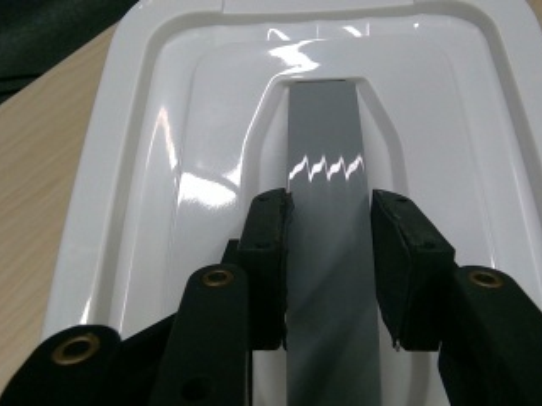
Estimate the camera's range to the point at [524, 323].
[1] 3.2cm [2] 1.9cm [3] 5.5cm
3
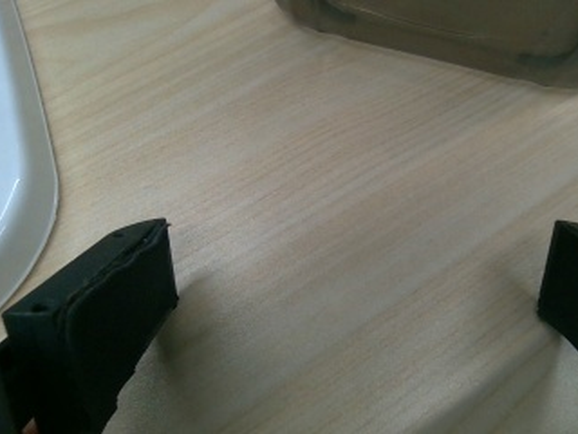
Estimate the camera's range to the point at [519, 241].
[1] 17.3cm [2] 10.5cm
2
